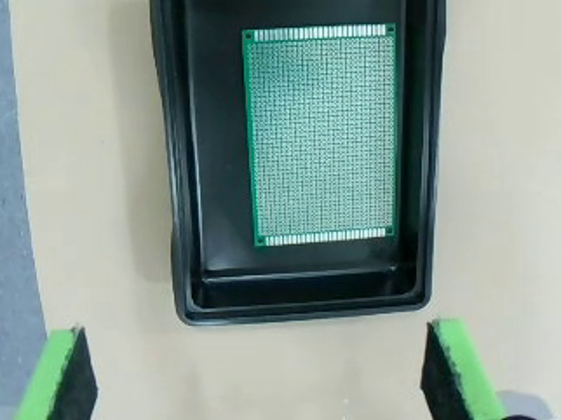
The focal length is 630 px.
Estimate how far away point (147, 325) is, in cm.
35.8
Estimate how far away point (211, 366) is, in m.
0.369
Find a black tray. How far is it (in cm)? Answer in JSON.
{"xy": [209, 2], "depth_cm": 30.6}
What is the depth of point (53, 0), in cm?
30.3
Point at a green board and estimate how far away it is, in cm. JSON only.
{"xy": [321, 82], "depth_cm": 32.1}
